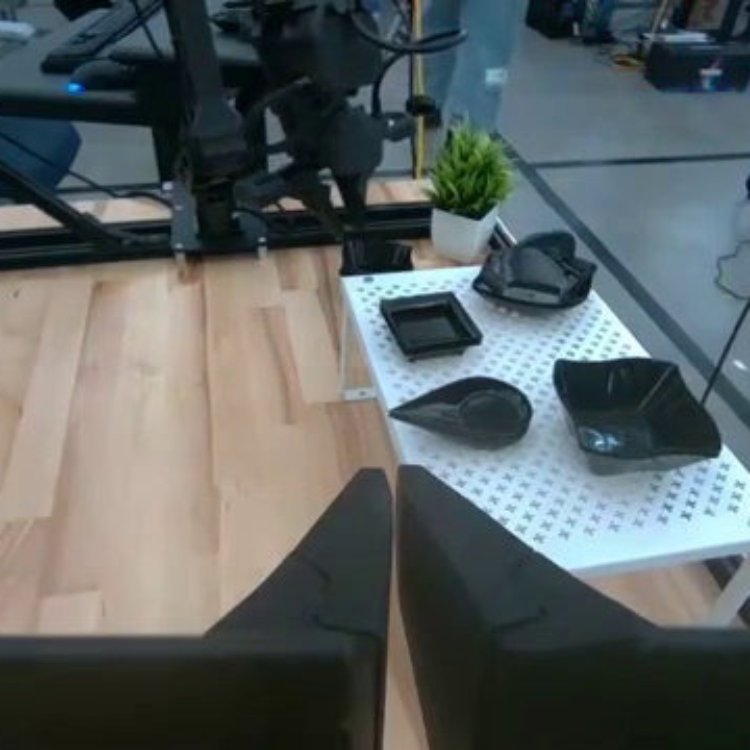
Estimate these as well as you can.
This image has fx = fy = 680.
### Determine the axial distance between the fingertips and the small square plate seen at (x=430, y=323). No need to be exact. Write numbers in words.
forty-two centimetres

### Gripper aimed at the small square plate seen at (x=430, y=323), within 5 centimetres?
no

